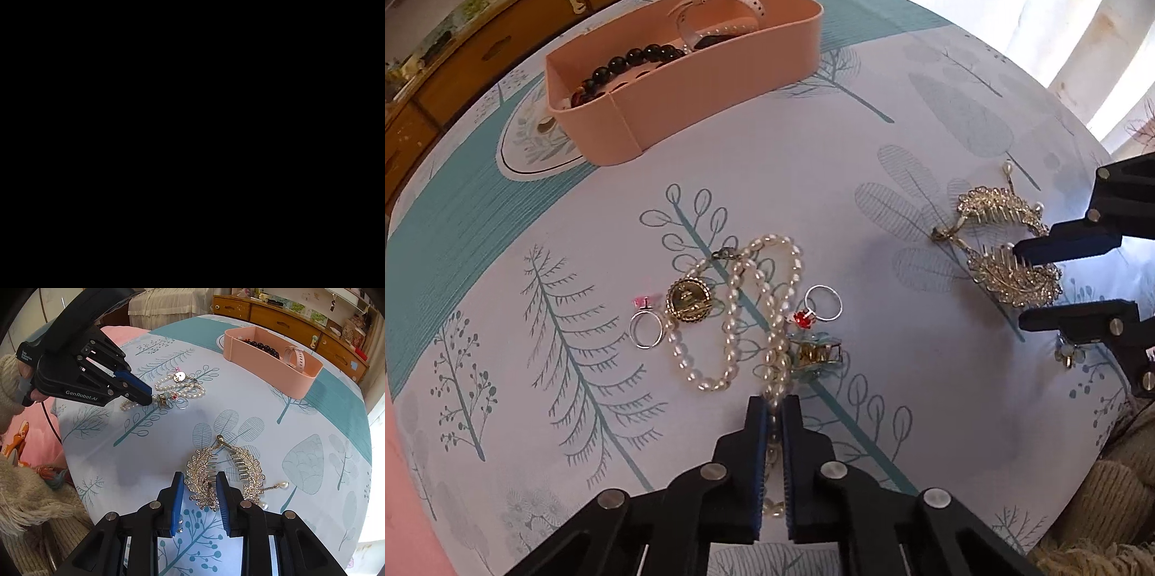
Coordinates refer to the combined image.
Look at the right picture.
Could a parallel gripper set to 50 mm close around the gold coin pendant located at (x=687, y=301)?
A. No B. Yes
B. Yes
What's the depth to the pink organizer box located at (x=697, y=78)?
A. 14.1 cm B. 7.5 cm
A. 14.1 cm
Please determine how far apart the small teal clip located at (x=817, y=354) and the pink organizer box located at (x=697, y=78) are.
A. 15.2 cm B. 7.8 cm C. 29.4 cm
A. 15.2 cm
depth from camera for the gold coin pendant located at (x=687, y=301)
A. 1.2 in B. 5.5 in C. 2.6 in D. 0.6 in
B. 5.5 in
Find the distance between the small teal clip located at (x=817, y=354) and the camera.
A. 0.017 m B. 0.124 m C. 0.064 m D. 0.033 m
B. 0.124 m
